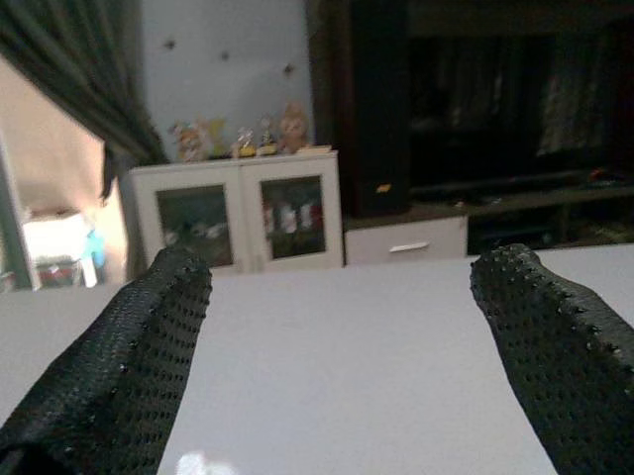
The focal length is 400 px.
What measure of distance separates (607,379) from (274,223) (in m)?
1.221

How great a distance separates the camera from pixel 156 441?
71mm

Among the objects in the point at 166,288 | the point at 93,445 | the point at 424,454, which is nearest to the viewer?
the point at 93,445

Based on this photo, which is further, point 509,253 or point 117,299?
point 509,253

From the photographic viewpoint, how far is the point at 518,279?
84mm

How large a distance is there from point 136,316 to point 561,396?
0.077m

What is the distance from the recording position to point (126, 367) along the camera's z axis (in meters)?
0.061

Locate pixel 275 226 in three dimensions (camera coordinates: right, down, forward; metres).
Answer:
(-0.127, -0.021, 1.271)

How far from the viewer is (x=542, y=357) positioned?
0.250 ft

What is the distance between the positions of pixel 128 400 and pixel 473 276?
0.268ft

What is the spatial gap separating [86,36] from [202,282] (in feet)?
4.829

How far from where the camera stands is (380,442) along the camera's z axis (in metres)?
0.265

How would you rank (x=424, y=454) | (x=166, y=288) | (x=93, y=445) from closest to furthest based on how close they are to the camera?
(x=93, y=445) → (x=166, y=288) → (x=424, y=454)

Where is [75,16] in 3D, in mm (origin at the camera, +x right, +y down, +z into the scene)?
(-733, -662, 1219)

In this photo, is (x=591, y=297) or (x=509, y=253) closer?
(x=591, y=297)

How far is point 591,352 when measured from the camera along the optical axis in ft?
0.209

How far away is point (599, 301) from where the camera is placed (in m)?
0.070

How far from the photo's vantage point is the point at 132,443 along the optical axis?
2.49 inches

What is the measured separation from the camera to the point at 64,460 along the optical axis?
0.169ft

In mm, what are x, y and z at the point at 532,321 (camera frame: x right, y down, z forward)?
(43, 18, 79)

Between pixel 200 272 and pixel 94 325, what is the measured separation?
2.9 centimetres

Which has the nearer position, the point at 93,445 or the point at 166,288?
the point at 93,445
